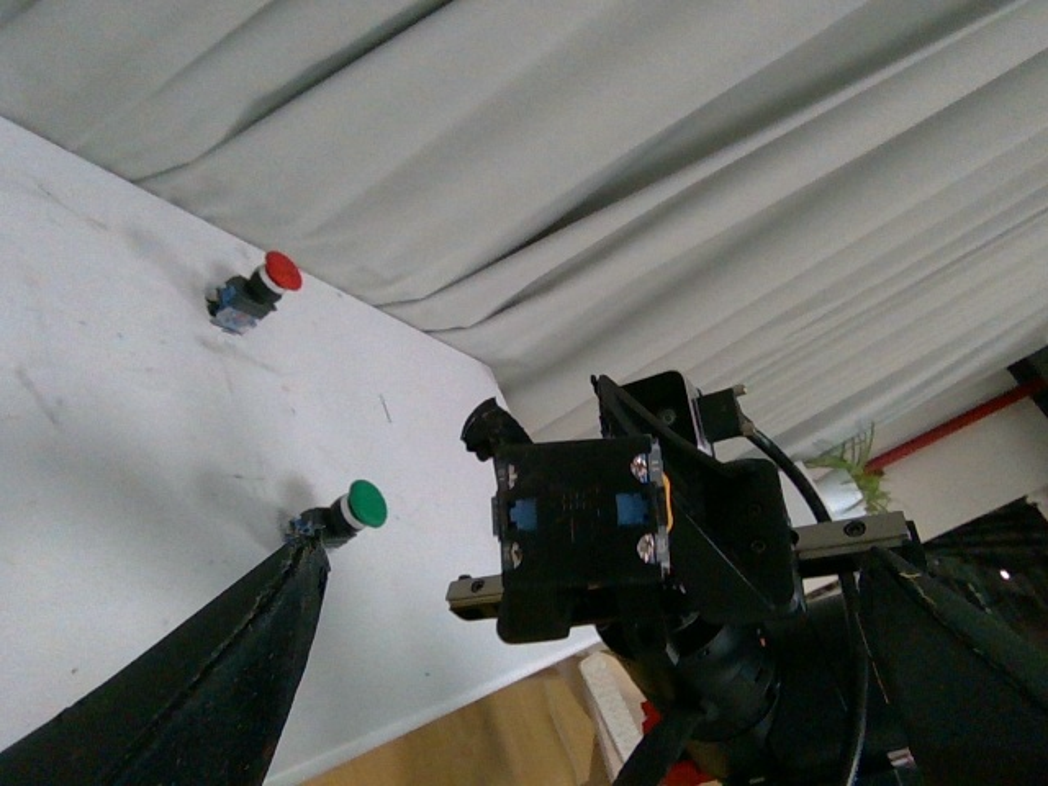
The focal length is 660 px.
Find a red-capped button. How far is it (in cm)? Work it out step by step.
Position in the image: (256, 292)
Edge pixels: (213, 321), (295, 267)
Size in the image = √((295 - 213)² + (321 - 267)²) = 98 px
Physical size ≈ 8.1 cm
Depth = focal length × physical size / size in the image = 660 × 8.1 / 98 = 54.6 cm
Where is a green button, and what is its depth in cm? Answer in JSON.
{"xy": [346, 511], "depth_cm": 47.0}
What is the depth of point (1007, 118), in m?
0.863
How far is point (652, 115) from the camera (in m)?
0.659
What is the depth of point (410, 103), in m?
0.537
